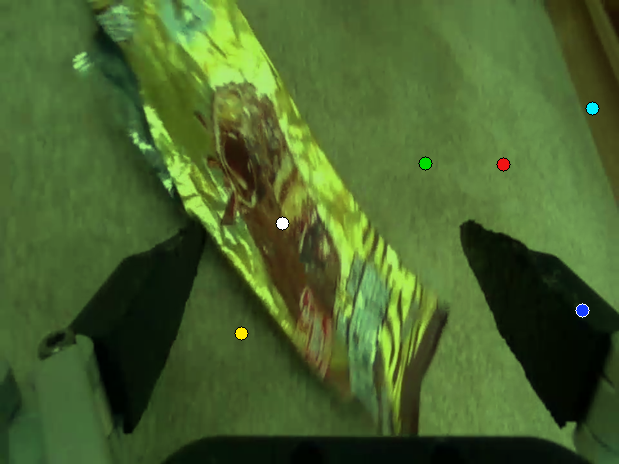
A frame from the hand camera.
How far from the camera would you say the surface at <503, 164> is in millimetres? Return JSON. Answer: {"value_mm": 310}
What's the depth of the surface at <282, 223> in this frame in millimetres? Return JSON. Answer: {"value_mm": 149}
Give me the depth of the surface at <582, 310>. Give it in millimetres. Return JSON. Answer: {"value_mm": 76}
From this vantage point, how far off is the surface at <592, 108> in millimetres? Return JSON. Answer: {"value_mm": 590}
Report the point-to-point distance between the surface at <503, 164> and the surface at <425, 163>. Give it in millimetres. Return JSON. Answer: {"value_mm": 134}
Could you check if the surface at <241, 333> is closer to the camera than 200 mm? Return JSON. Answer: {"value": true}
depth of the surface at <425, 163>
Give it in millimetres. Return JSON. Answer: {"value_mm": 232}
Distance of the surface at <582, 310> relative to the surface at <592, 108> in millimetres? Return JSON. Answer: {"value_mm": 722}
